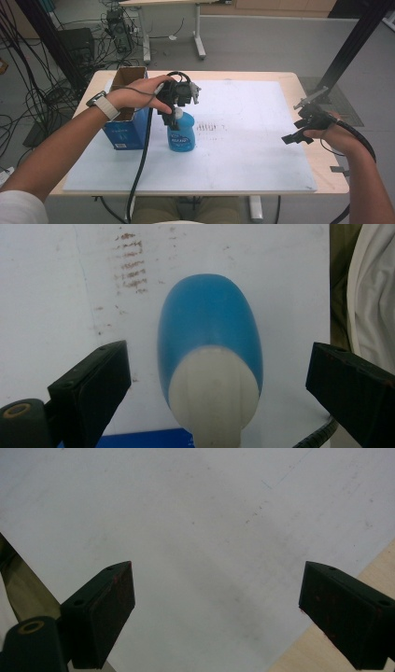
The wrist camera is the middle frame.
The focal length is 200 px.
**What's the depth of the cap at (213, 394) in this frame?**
6.4 cm.

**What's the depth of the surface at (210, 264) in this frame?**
24.2 cm.

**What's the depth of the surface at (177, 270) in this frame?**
24.2 cm.

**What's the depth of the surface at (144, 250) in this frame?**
23.9 cm.

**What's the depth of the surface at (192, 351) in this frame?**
7.9 cm.

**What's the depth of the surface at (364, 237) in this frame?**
27.8 cm.

